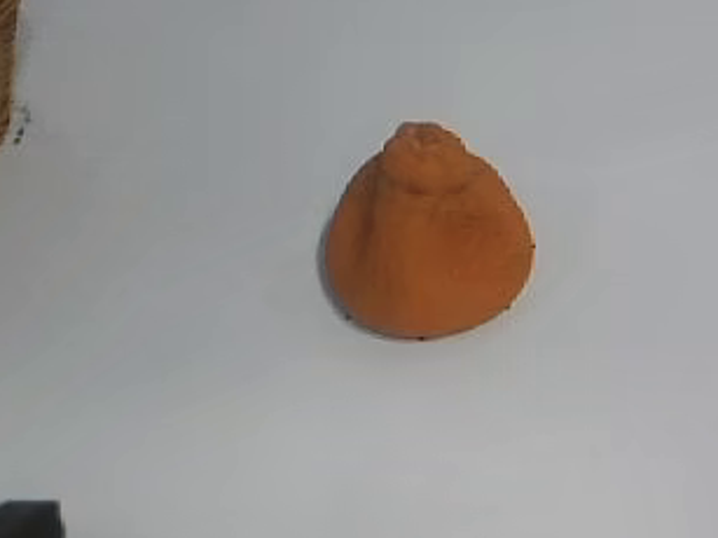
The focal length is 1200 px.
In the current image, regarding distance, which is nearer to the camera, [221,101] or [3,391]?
[3,391]

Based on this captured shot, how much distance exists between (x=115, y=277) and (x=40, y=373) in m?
0.055

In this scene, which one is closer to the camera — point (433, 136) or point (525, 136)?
point (433, 136)

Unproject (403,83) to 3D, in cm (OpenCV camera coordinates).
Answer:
(2.2, -9.2, 59.7)

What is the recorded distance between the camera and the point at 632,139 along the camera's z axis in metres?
0.548

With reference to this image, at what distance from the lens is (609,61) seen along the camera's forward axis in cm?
59.2

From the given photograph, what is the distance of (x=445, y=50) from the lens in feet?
2.013

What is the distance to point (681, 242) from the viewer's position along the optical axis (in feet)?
1.622

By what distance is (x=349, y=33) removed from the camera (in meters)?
0.632

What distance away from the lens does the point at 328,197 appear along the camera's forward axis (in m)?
0.539

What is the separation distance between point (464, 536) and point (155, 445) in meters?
0.120

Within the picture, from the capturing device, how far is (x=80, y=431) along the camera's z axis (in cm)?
45.5

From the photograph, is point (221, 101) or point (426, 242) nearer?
point (426, 242)

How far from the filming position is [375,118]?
1.898 ft

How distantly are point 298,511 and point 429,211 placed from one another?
0.121 meters

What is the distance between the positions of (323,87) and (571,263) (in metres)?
0.174

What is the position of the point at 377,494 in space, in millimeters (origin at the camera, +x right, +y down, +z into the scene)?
(7, 79, 419)

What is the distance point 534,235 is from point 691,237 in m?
0.066

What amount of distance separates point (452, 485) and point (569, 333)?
0.084 metres

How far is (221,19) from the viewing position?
0.653 metres

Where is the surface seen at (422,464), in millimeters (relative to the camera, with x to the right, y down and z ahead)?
(23, 70, 427)
